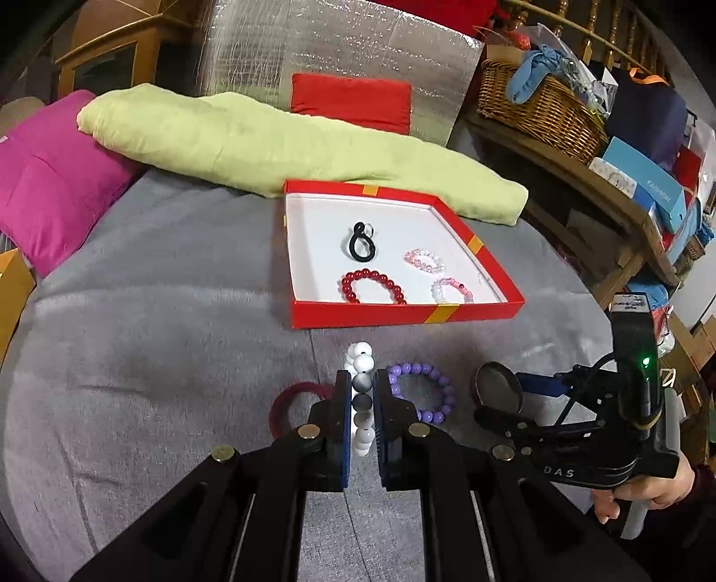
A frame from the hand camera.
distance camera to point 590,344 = 31.6 cm
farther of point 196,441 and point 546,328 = Point 546,328
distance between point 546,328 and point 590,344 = 11.8 cm
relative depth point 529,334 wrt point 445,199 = -16.6 cm
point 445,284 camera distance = 30.3 cm
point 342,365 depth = 21.0 cm
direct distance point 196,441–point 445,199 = 49.8 cm
